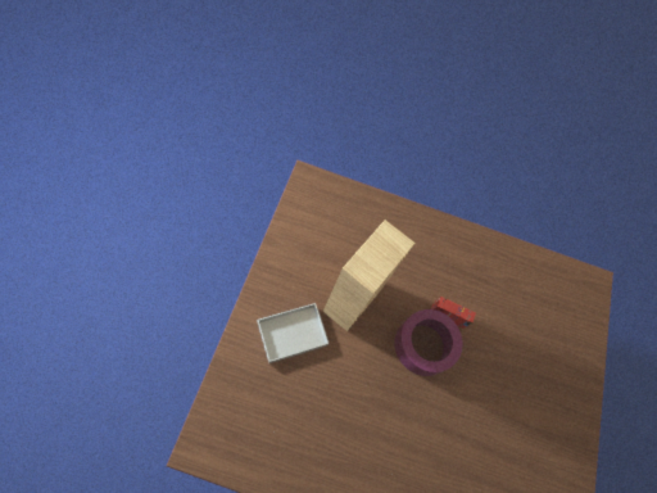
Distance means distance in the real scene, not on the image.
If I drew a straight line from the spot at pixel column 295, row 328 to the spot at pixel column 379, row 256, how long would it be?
10 inches
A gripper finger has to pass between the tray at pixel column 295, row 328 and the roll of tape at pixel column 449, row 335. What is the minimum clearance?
5 inches
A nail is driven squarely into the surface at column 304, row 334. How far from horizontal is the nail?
90°
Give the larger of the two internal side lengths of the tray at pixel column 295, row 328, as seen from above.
4 inches
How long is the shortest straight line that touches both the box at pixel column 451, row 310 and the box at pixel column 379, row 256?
4 inches
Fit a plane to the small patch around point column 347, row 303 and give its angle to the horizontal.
90°
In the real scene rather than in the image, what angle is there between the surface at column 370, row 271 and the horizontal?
0°
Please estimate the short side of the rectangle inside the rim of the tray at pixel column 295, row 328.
3 inches
